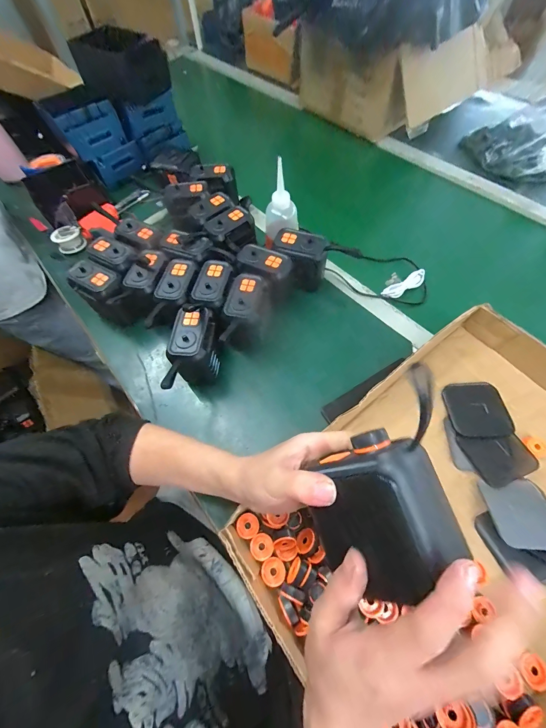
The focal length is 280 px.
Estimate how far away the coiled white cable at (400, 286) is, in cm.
51.1
